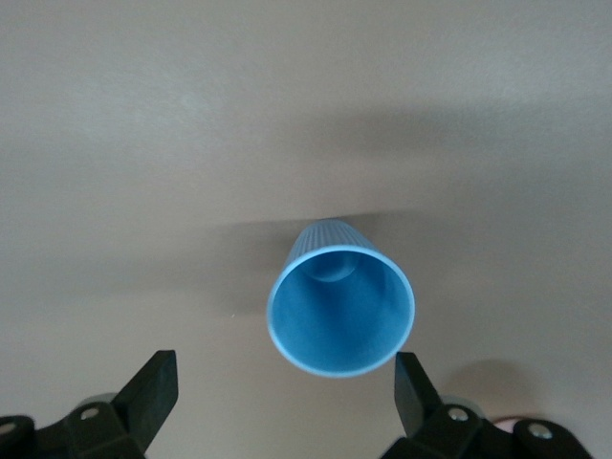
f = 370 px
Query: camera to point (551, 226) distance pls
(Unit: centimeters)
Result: ~30.7 cm.
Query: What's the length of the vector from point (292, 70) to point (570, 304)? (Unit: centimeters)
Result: ~31.2 cm.
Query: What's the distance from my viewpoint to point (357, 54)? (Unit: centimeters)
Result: ~26.6 cm.
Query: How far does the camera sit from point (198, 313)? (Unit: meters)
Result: ~0.320 m.
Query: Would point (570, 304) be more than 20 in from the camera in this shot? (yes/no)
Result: No.
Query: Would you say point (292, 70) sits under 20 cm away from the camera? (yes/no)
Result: No.
